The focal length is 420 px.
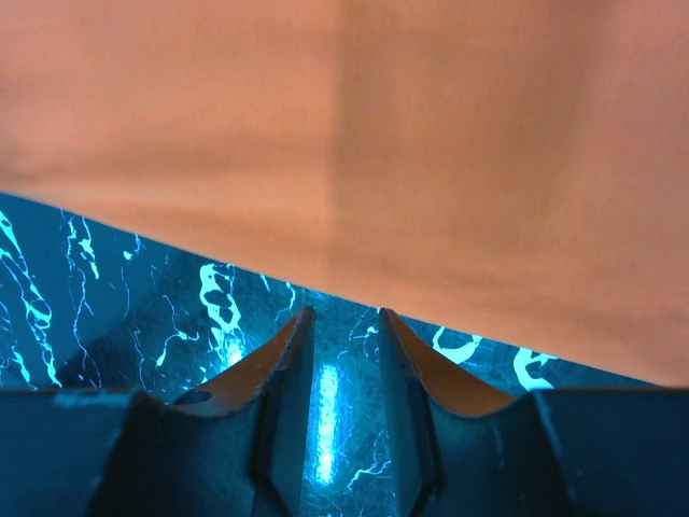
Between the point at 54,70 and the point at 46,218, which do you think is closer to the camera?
the point at 54,70

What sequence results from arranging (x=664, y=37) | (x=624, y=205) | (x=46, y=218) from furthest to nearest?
(x=46, y=218) → (x=624, y=205) → (x=664, y=37)

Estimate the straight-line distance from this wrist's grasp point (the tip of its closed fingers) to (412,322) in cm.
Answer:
6.4

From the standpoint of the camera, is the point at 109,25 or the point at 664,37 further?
the point at 109,25

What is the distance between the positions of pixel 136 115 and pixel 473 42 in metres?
0.158

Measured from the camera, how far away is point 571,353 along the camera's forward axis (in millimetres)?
183

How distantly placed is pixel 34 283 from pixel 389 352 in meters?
0.285

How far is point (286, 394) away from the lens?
86 millimetres

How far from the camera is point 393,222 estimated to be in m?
0.185

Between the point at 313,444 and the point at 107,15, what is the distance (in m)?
0.251

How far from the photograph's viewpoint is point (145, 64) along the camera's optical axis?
19.2 centimetres

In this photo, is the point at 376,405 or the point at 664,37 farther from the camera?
the point at 376,405

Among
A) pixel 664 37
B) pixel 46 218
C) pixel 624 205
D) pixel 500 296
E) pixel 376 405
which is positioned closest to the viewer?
pixel 664 37

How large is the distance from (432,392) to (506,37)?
5.08 inches

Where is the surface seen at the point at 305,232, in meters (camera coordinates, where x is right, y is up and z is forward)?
(-0.021, 0.015, 0.200)

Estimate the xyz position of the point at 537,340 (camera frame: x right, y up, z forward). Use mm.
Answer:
(84, -34, 186)

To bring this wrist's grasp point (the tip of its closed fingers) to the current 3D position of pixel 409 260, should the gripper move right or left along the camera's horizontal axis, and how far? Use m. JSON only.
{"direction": "right", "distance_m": 0.029}

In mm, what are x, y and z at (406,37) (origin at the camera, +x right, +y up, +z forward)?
(21, 83, 154)

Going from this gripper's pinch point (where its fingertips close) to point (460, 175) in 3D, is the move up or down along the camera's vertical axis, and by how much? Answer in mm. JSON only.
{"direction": "up", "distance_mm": 55}

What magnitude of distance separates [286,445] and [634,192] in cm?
14.8

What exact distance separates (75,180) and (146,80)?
0.266 ft

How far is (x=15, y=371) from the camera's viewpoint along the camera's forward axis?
34.0 centimetres

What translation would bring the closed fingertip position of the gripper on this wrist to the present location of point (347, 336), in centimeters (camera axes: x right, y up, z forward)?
(0.1, -1.9, 7.0)

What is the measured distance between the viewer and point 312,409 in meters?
0.249

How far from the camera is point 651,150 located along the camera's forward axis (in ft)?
0.475

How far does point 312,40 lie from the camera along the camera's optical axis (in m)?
0.165

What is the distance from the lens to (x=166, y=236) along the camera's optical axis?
0.229m
